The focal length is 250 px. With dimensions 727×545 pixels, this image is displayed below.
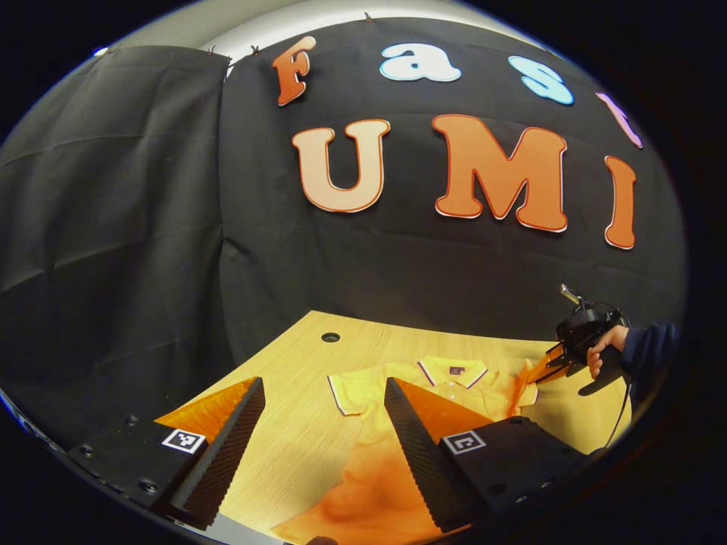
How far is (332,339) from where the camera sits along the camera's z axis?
657mm

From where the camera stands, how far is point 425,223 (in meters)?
0.561

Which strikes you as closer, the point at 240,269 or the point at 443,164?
the point at 443,164

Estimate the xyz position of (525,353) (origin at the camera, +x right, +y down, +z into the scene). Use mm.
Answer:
(466, 248, 534)

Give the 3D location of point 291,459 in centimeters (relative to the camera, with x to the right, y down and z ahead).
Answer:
(-9.7, 33.5, 26.0)

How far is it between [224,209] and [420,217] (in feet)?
2.090

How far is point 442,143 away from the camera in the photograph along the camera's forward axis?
469mm

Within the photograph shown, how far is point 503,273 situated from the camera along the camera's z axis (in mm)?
545

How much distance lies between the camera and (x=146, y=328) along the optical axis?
1.570ft

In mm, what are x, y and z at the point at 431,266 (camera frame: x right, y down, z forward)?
(176, -17, 610)

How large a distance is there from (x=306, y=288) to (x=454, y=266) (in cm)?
46.1

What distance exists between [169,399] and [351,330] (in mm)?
702

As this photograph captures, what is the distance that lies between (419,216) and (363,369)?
0.433 meters

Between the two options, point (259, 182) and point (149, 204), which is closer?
point (149, 204)

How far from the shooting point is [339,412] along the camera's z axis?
0.385 m

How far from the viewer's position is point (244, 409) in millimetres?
95

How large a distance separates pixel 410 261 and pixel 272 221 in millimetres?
438

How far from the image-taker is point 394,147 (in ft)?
1.681

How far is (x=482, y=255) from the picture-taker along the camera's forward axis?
1.800ft

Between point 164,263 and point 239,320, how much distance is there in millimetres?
353

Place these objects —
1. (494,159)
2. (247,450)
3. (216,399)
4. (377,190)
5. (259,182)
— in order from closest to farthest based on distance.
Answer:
1. (216,399)
2. (247,450)
3. (494,159)
4. (377,190)
5. (259,182)

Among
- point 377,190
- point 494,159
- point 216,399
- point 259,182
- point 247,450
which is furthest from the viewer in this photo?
point 259,182

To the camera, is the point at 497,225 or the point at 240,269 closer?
the point at 497,225
